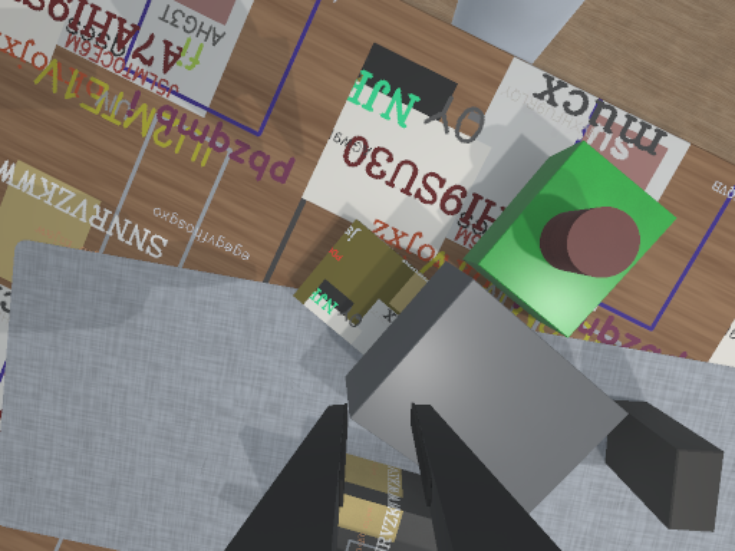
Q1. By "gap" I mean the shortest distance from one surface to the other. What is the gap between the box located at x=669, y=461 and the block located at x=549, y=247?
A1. 78 millimetres

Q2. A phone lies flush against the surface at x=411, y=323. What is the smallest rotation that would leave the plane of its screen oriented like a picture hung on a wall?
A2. 12 deg

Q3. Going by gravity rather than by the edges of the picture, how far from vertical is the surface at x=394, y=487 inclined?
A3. 0 deg

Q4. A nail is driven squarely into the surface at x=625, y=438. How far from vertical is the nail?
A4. 90 deg

